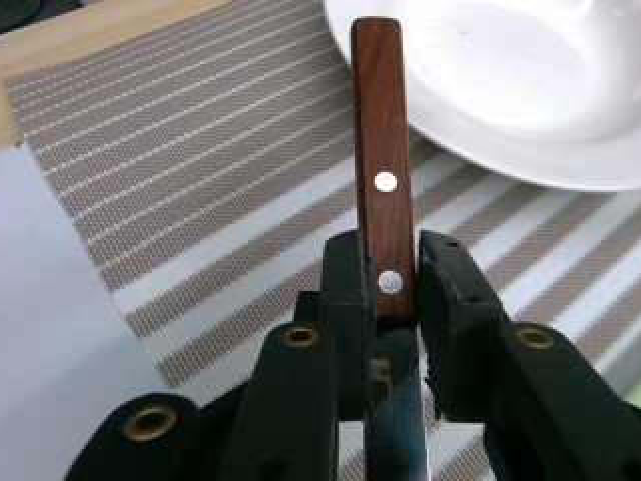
viewer distance to point (33,363) ... 16.4 centimetres
point (123,77) distance from lens ... 22.4 centimetres
farther of point (437,351) and point (619,93) ... point (619,93)
range to point (173,147) ... 20.3 centimetres
